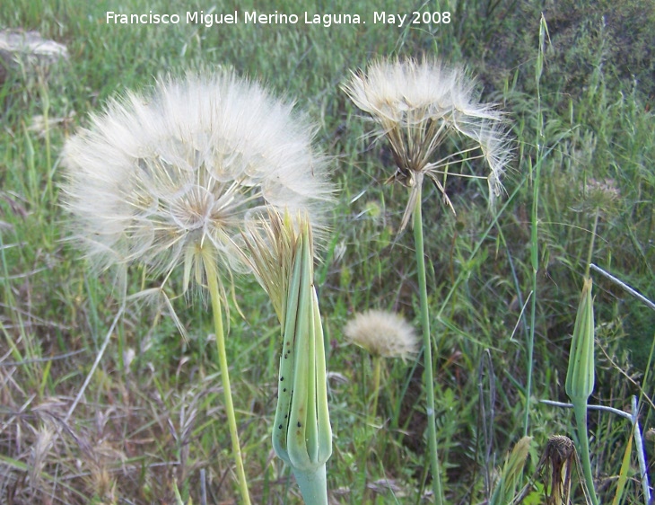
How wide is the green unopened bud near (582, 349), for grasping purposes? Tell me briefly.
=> The true width of the green unopened bud near (582, 349) is 1.1 cm.
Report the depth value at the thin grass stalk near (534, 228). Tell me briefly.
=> The thin grass stalk near (534, 228) appears at a camera distance of 57.2 cm.
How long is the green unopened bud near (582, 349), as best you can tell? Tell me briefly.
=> The estimated length of the green unopened bud near (582, 349) is 6.1 cm.
